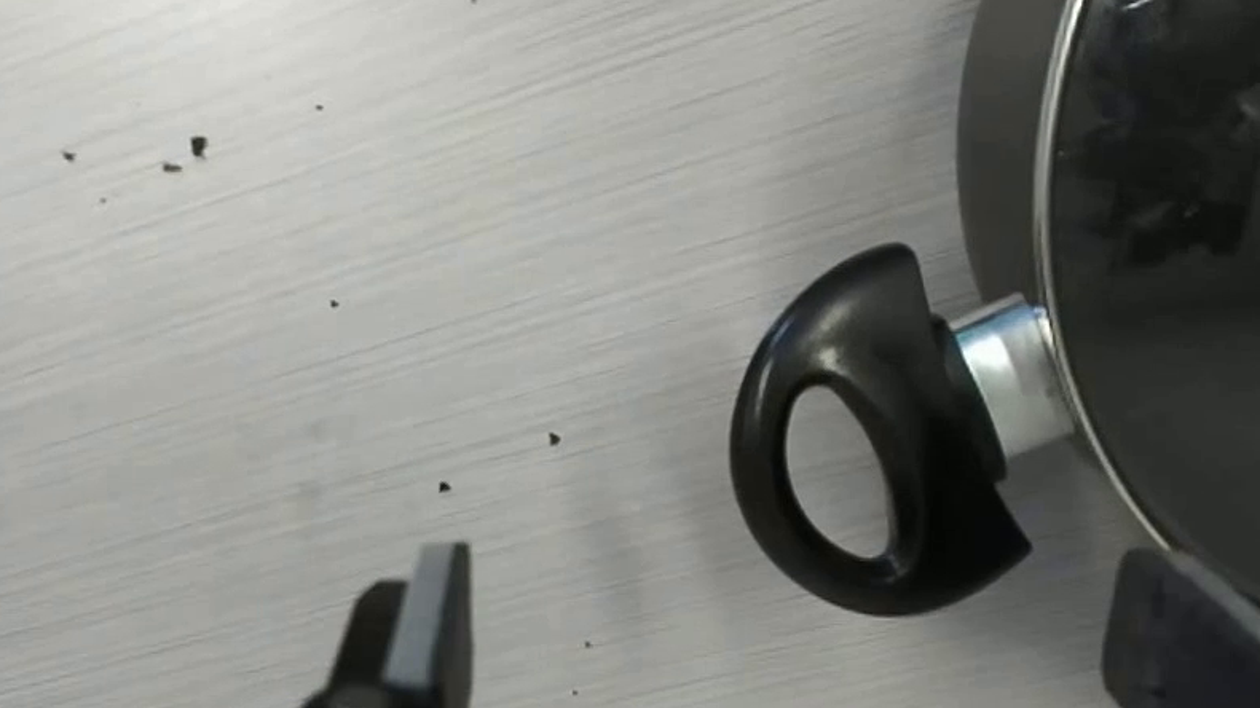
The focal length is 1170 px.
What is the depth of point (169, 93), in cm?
35.0
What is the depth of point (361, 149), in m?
0.35
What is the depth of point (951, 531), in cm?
25.7
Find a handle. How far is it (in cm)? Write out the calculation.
Position in the image: (909, 383)
Opposite edges: (738, 500), (978, 396)
Size in the image = sqrt((978 - 738)**2 + (500 - 396)**2) = 262 px
True size ~ 5.6 cm
Depth = focal length * true size / size in the image = 1170 * 5.6 / 262 = 25.0 cm
